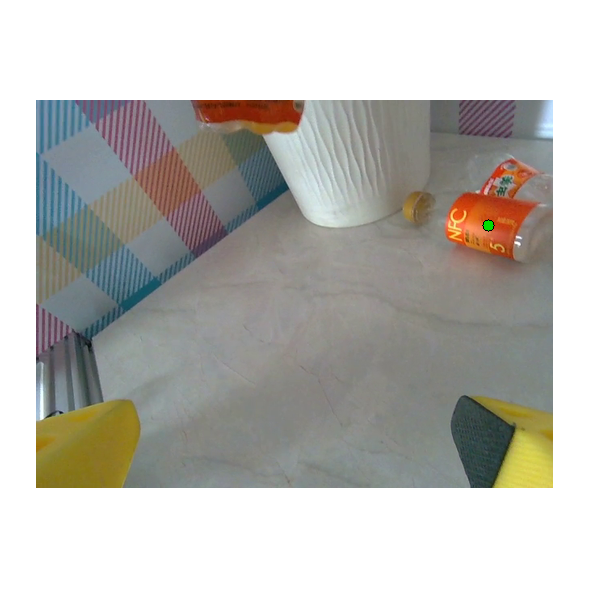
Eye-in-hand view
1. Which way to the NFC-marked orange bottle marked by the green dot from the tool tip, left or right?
right
